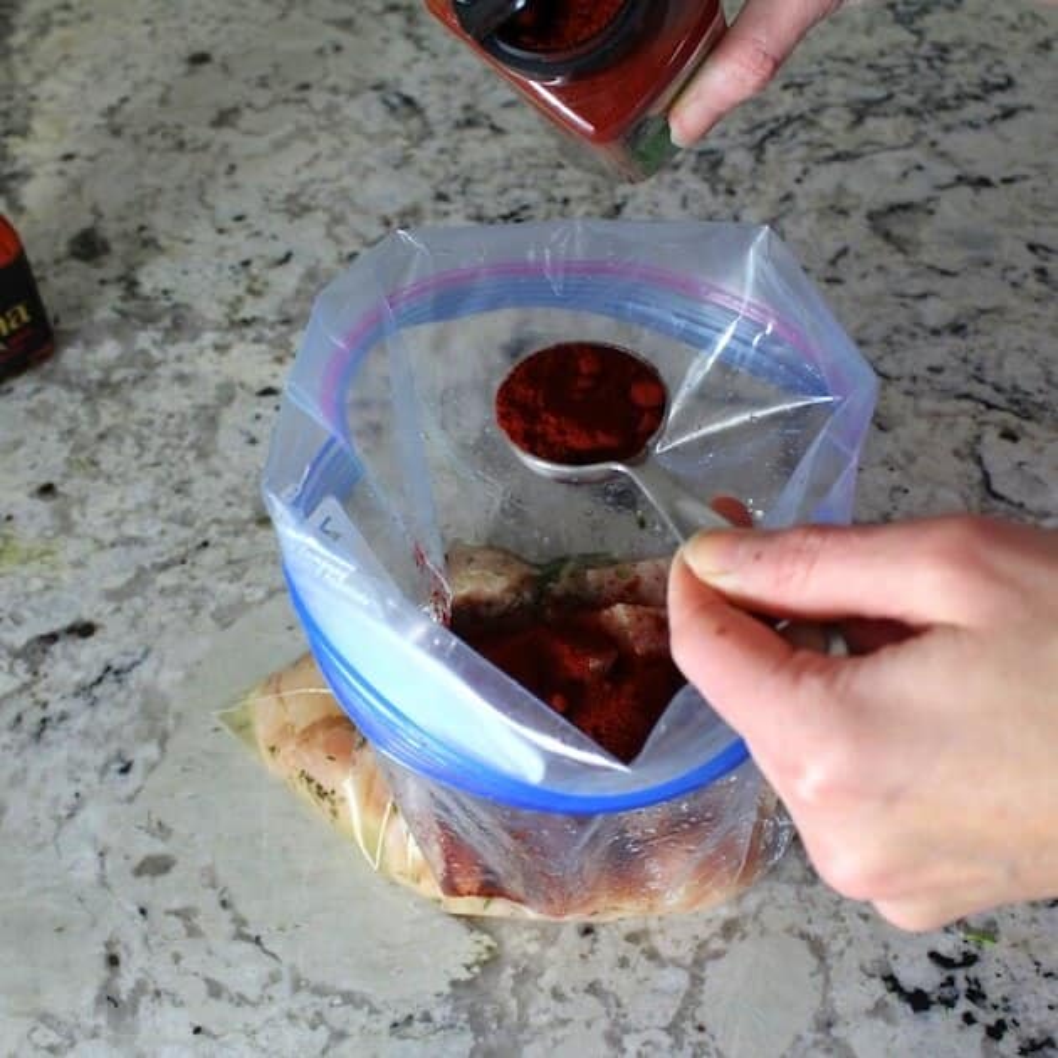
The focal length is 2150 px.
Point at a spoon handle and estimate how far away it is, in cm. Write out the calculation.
Location: (707, 518)
Endpoints: (623, 466), (845, 654)
Span in pixels = √((845 - 623)² + (654 - 466)²) = 291 px
Actual span ≈ 7.1 cm
Depth = focal length · actual span / span in pixels = 2150 · 7.1 / 291 = 52.5 cm
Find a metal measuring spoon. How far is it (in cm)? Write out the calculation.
Location: (665, 501)
Endpoints: (511, 373), (847, 652)
Span in pixels = √((847 - 511)² + (652 - 373)²) = 437 px
Actual span ≈ 10.7 cm
Depth = focal length · actual span / span in pixels = 2150 · 10.7 / 437 = 52.6 cm
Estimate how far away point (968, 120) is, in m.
0.712
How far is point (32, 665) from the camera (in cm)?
57.3
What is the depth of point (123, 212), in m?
0.694
